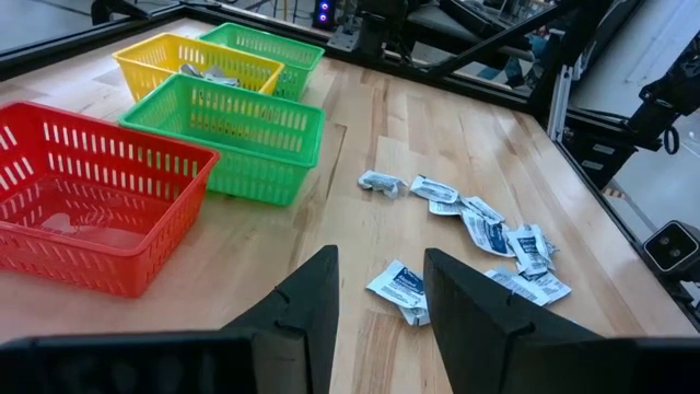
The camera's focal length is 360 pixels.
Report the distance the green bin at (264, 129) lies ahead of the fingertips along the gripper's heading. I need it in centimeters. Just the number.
29.1

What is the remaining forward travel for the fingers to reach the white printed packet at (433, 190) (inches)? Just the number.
11.4

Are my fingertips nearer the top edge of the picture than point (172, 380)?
Yep

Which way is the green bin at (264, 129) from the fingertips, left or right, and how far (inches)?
4.3 left

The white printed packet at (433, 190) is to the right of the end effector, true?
Yep

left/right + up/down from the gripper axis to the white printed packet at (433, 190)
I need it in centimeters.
8.1 right; 7.3 down

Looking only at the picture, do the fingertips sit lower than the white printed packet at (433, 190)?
Yep

